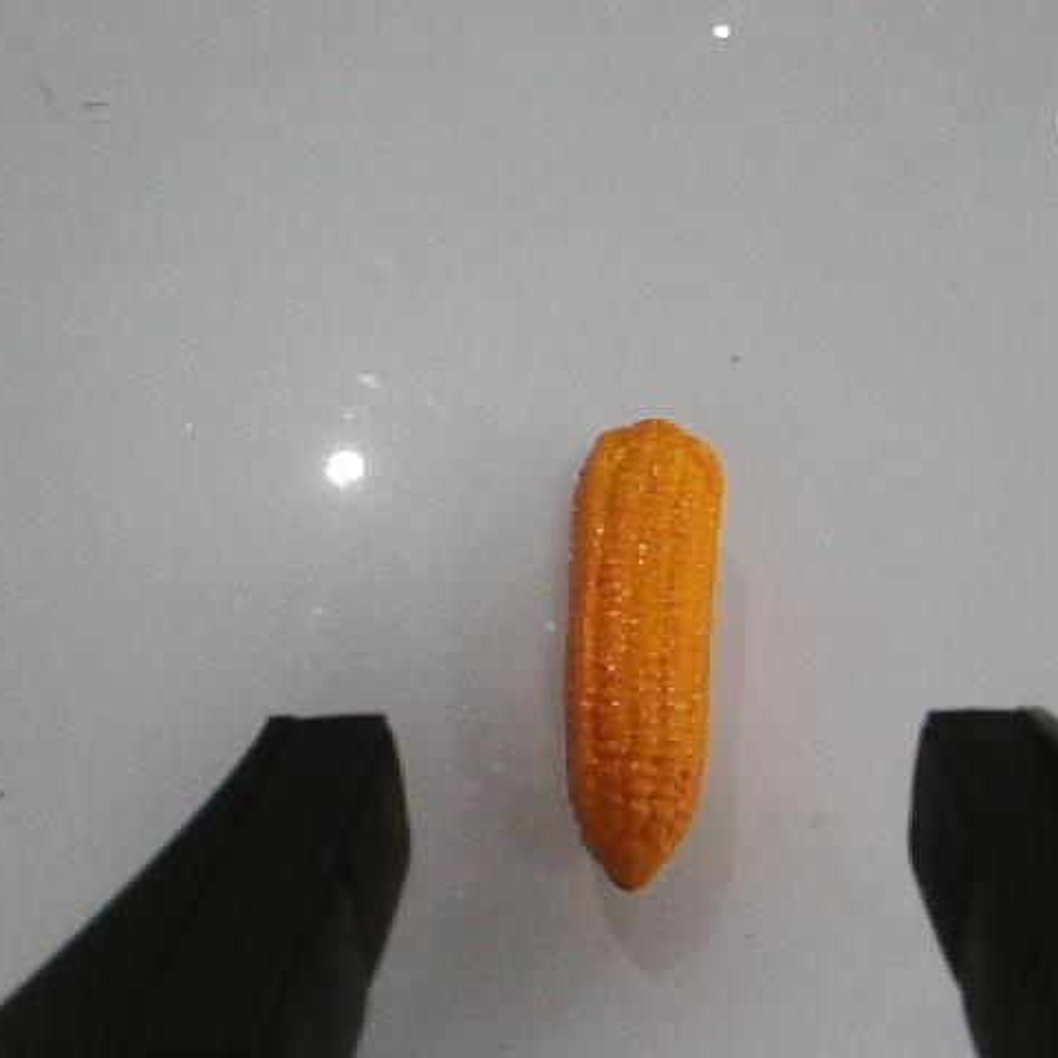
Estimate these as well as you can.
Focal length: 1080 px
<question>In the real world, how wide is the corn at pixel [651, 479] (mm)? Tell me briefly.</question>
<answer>Best guess: 39 millimeters.</answer>
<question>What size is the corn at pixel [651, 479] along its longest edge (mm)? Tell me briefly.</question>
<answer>134 millimeters or so.</answer>
